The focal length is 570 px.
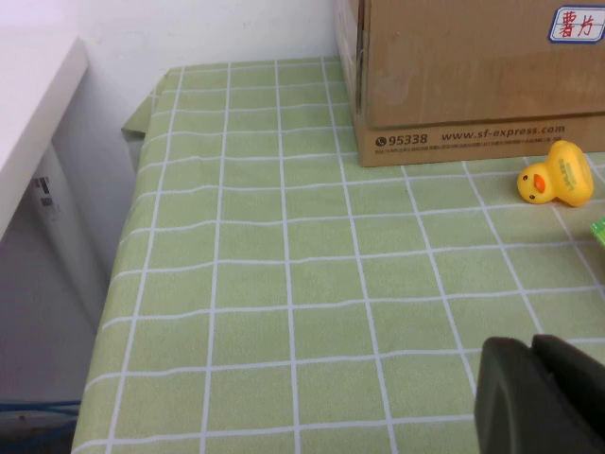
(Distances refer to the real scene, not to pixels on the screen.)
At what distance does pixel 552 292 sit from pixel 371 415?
0.485ft

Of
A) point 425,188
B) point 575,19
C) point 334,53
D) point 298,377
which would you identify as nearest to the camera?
point 298,377

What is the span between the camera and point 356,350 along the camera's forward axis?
1.108ft

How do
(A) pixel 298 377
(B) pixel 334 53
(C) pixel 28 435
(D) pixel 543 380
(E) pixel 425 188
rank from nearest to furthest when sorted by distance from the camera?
1. (D) pixel 543 380
2. (A) pixel 298 377
3. (E) pixel 425 188
4. (B) pixel 334 53
5. (C) pixel 28 435

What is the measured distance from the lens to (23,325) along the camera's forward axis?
0.917 metres

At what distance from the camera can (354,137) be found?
50.6 cm

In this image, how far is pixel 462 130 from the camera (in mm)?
447

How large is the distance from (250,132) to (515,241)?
24.9cm

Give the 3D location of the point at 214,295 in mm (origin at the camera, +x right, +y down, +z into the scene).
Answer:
(-56, 40, 373)

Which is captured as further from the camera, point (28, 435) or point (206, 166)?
point (28, 435)

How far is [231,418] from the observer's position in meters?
0.308

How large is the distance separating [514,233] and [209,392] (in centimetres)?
23.8

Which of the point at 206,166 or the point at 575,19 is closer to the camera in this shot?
the point at 575,19

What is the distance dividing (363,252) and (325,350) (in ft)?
0.287

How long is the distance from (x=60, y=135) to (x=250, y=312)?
1.484 ft

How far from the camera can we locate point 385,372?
32.6 centimetres

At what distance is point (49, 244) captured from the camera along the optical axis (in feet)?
2.370

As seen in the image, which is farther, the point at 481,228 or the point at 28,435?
the point at 28,435

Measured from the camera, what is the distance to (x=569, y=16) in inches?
15.02

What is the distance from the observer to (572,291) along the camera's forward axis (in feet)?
1.195

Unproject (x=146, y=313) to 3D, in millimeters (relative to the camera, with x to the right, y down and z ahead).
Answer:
(-97, 50, 364)

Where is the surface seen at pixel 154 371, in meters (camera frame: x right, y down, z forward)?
(-0.084, 0.079, 0.332)

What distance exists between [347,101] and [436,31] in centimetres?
17.6
